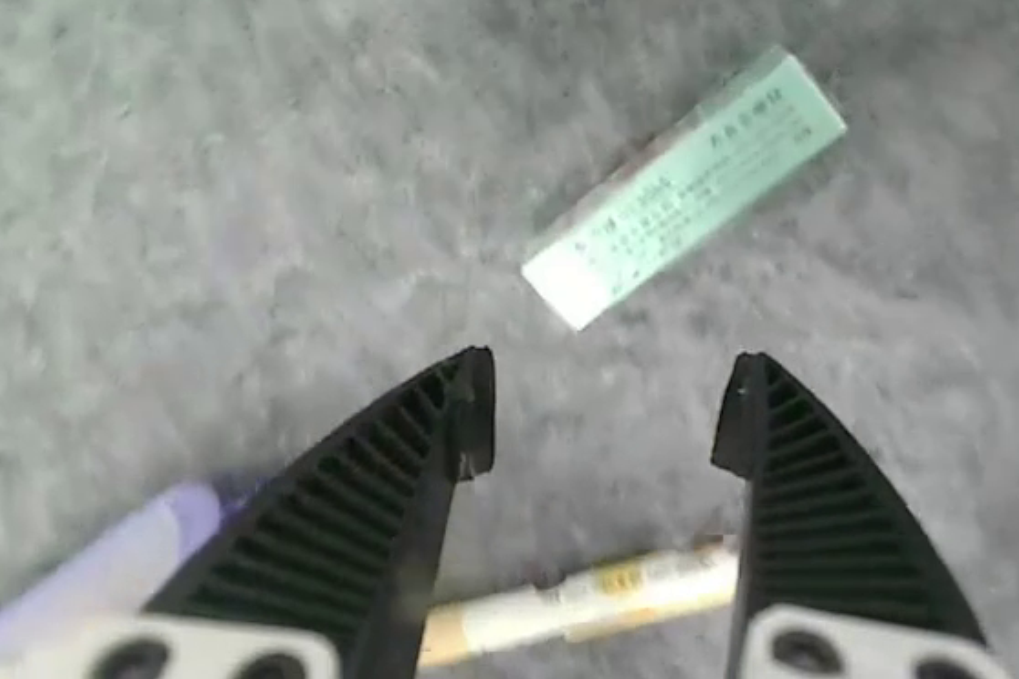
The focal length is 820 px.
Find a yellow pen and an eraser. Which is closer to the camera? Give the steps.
Yellow pen: pixel (576, 601), depth ≈ 17.5 cm
Eraser: pixel (685, 188), depth ≈ 14.3 cm
Depths: 14.3 < 17.5
Closer: eraser
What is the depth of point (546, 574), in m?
0.18
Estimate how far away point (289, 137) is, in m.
0.17
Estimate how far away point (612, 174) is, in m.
0.16
